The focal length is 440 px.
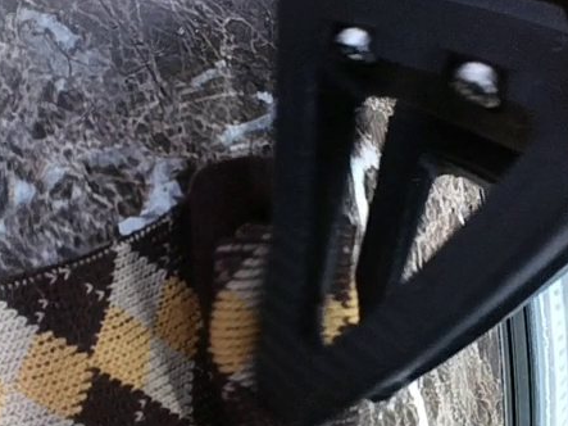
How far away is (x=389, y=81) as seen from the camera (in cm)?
6.4

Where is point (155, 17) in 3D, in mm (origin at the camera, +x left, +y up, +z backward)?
(33, 50, -102)

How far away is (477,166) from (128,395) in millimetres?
89

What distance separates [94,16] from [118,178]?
0.131 ft

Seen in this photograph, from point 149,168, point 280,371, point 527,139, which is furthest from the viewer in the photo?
point 149,168

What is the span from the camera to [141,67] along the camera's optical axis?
0.097 metres

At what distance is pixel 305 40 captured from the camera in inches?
2.61

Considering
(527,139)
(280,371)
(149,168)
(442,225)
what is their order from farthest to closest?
(442,225)
(149,168)
(280,371)
(527,139)

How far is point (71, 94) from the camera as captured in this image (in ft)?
0.275

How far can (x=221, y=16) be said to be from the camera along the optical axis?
0.380ft

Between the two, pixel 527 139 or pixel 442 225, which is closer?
pixel 527 139

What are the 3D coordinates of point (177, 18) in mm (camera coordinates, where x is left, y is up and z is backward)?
(28, 51, -106)

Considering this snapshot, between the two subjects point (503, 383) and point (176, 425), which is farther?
point (503, 383)

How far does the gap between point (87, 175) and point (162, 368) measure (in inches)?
1.63

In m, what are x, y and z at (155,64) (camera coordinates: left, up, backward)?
(0.031, 0.036, -0.099)

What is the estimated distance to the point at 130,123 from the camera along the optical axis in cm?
9.2

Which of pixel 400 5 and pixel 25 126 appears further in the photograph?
pixel 25 126

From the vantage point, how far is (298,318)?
0.071m

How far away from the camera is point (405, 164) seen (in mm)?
105

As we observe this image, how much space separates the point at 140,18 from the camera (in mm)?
98

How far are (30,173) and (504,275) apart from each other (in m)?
0.082

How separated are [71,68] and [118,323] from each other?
55mm
